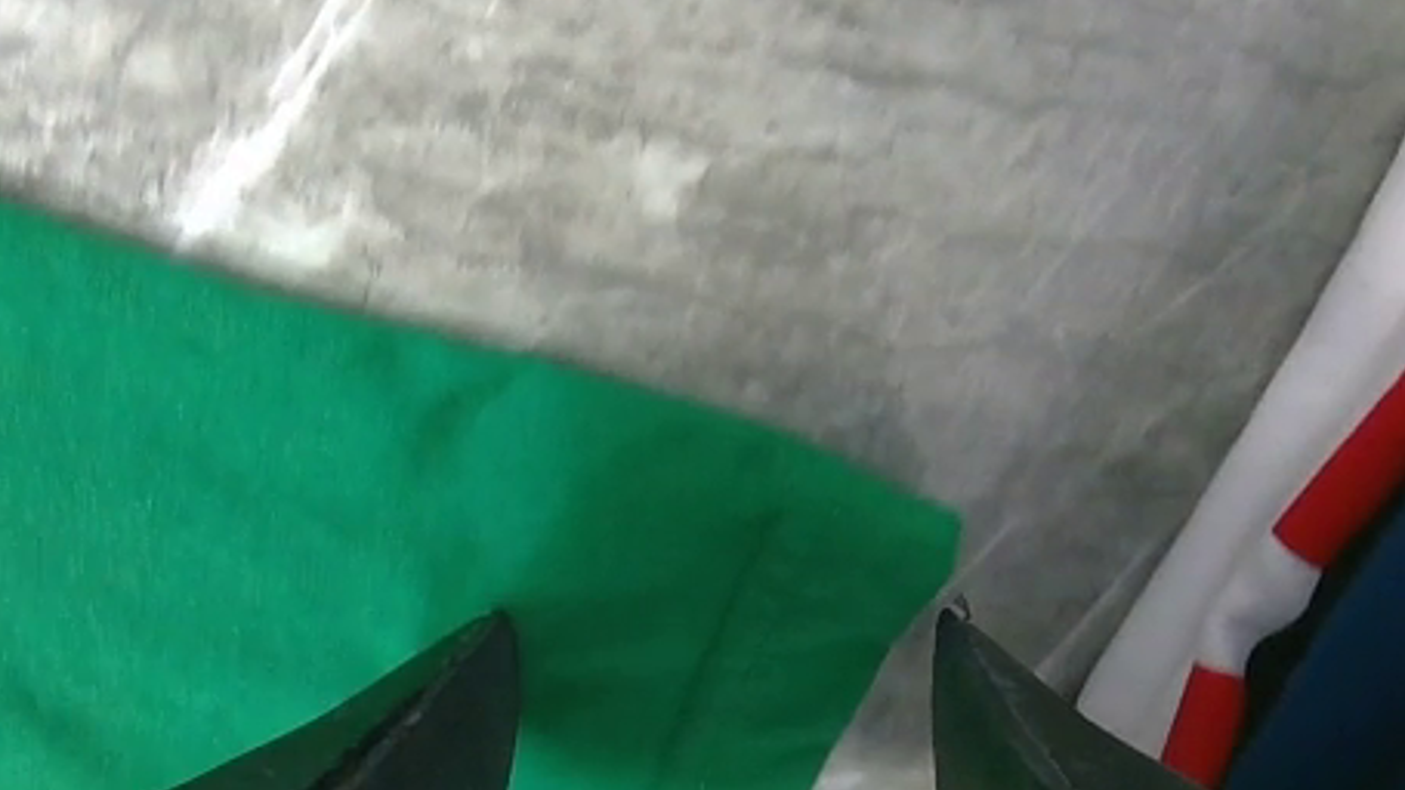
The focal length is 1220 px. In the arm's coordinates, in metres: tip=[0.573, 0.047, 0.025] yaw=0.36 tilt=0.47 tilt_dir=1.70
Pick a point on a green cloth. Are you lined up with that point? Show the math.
Green cloth: pixel (103, 507)
Where the gripper would land: (715, 621)
Error right in the picture ≈ -0.070 m
Error up in the picture ≈ 0.020 m
Picture right, in the arm's axes = (cos(yaw), sin(yaw)) = (cos(0.36), sin(0.36)) = (0.936, 0.352)
Picture up, in the arm's axes = (-sin(yaw), cos(yaw)) = (-0.352, 0.936)
Move = error right × picture right + error up × picture up = -0.070 × (0.936, 0.352) + 0.020 × (-0.352, 0.936) = (-0.073, -0.006) m
New position = tip + move = (0.573, 0.047) + (-0.073, -0.006) = (0.500, 0.041) m
Length of the move = √((-0.073)² + (-0.006)²) = 0.073 m
Lined up (within 0.02 m)? 0.073 ≥ 0.02, so no
